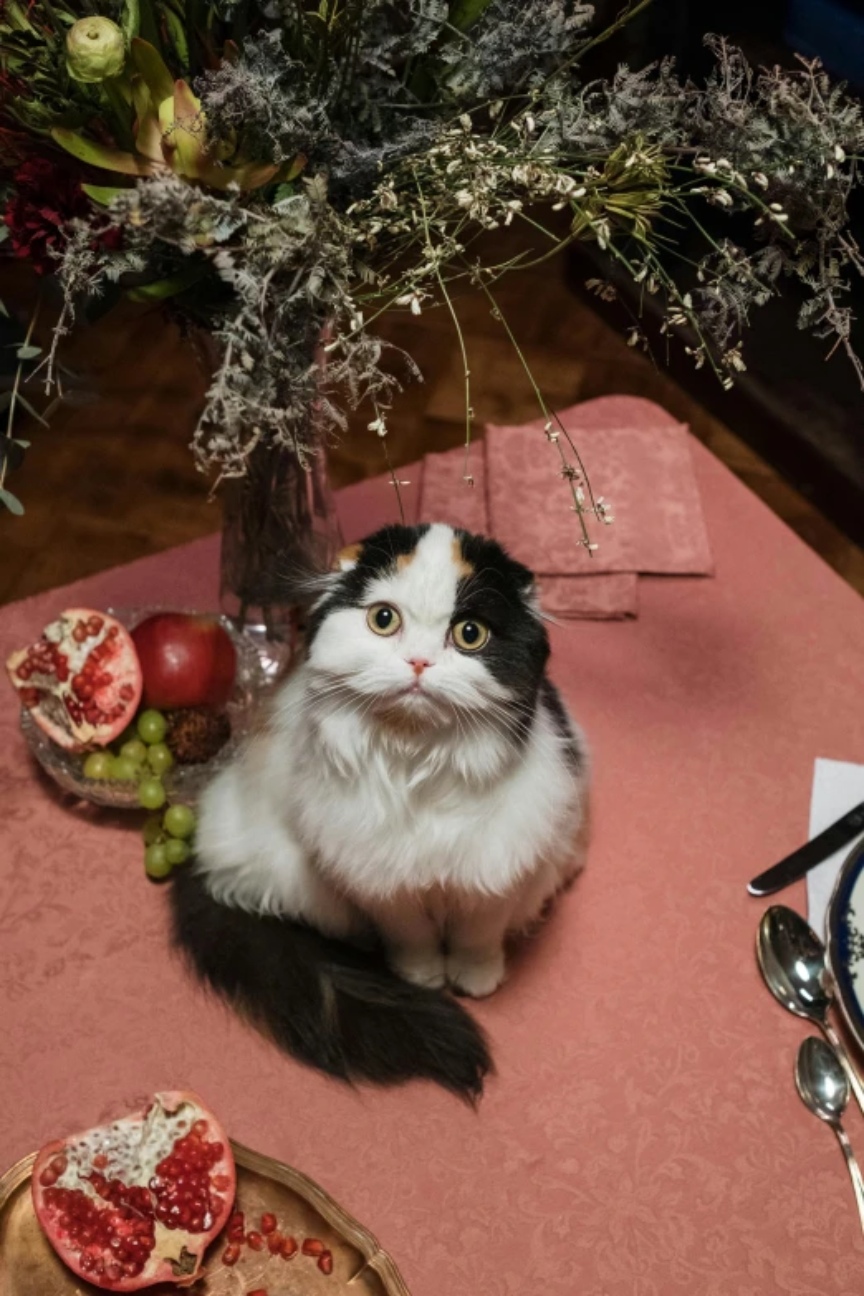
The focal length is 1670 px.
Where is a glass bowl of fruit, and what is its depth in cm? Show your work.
Pixel: (136, 700)
Endpoints: (24, 710), (265, 691)
Size in the image = √((265 − 24)² + (710 − 691)²) = 242 px
Real size ≈ 17.9 cm
Distance from the camera = focal length × real size / size in the image = 1670 × 17.9 / 242 = 123.5 cm
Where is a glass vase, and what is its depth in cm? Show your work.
Pixel: (277, 550)
Endpoints: (268, 679), (285, 449)
Size in the image = √((285 − 268)² + (679 − 449)²) = 231 px
Real size ≈ 17.5 cm
Distance from the camera = focal length × real size / size in the image = 1670 × 17.5 / 231 = 126.5 cm
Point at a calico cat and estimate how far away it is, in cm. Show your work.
Pixel: (391, 813)
Endpoints: (321, 1066), (470, 535)
Size in the image = √((470 − 321)² + (1066 − 535)²) = 552 px
Real size ≈ 35.6 cm
Distance from the camera = focal length × real size / size in the image = 1670 × 35.6 / 552 = 107.7 cm
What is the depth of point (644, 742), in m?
1.32
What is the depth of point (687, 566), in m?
1.42
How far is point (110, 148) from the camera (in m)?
0.97
